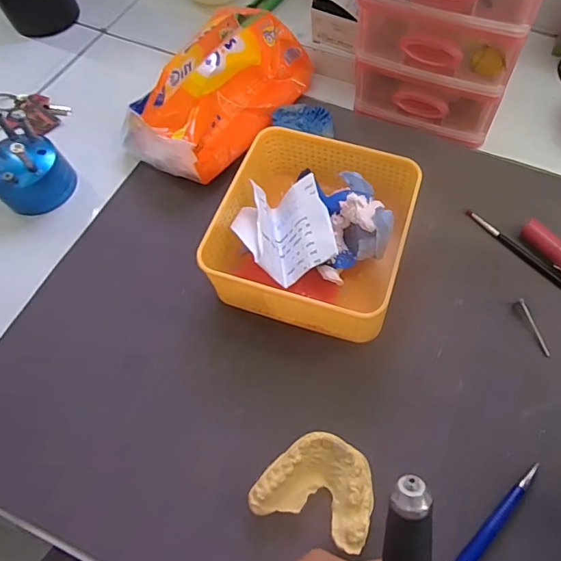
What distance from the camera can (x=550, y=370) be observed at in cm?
31.1

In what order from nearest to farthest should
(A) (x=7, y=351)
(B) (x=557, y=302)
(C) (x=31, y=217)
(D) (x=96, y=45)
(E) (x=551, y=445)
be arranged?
(E) (x=551, y=445), (B) (x=557, y=302), (A) (x=7, y=351), (C) (x=31, y=217), (D) (x=96, y=45)

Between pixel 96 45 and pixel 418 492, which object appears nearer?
pixel 418 492

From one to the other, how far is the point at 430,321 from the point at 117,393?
0.765ft

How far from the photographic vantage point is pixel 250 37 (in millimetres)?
390

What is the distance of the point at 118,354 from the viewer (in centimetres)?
37.0

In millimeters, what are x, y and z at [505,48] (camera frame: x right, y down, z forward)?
(170, -176, 307)

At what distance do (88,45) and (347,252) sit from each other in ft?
1.271

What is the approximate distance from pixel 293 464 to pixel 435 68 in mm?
311

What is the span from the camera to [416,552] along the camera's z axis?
0.178 meters

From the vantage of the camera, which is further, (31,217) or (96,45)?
(96,45)

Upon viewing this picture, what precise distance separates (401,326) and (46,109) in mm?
393

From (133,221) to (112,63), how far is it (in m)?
0.206

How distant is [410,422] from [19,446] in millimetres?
263

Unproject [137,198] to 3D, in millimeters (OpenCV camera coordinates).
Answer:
(-119, -74, 414)

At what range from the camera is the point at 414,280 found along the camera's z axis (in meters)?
0.349

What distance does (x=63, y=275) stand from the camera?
0.393 meters

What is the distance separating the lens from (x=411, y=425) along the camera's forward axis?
12.42 inches

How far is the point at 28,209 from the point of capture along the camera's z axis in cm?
41.6

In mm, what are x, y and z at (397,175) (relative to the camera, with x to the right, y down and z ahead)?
(94, -84, 345)

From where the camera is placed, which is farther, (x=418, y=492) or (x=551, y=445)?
(x=551, y=445)

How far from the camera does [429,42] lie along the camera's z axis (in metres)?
0.328

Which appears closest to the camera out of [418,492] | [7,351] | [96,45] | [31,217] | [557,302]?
[418,492]
